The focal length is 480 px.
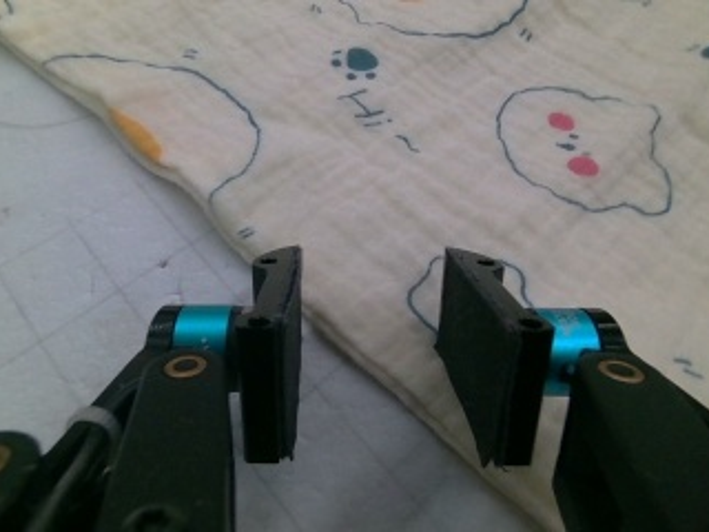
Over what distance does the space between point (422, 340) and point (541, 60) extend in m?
0.116

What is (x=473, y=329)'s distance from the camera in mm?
82

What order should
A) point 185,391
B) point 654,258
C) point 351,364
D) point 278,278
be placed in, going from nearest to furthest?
1. point 185,391
2. point 278,278
3. point 351,364
4. point 654,258

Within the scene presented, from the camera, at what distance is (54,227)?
117 millimetres

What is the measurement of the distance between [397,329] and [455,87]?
0.088 metres

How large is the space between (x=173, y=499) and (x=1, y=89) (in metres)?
0.150

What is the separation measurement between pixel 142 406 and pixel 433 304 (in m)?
0.075

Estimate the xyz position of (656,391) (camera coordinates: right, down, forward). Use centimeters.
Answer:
(4.0, 1.6, 6.5)

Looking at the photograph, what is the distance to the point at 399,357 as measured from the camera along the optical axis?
0.359 feet

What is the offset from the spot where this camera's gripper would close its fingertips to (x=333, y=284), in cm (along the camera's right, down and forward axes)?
(-0.8, -0.3, 0.3)

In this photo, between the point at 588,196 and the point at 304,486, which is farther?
the point at 588,196

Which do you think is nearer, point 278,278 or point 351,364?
point 278,278

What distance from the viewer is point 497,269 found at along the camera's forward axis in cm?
9.0

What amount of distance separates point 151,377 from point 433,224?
0.281ft

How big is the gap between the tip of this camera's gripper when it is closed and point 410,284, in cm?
1.3

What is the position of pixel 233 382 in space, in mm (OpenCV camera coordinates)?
(-19, 18, 75)

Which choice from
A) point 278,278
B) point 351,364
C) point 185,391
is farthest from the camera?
point 351,364

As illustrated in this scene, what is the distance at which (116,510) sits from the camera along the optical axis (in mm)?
45

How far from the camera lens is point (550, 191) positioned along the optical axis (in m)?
0.139

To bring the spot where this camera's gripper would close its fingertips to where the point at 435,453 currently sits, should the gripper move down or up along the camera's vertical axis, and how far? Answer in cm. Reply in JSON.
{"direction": "down", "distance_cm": 3.1}

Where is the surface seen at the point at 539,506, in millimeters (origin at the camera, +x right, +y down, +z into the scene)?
(36, 47, 95)

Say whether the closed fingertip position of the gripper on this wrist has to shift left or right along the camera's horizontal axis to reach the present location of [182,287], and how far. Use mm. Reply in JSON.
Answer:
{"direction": "left", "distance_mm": 44}

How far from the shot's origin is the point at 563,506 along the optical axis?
72 millimetres

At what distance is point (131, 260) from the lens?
0.115 m

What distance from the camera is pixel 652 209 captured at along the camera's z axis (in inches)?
5.49

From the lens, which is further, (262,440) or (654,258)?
(654,258)

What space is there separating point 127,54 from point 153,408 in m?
0.137
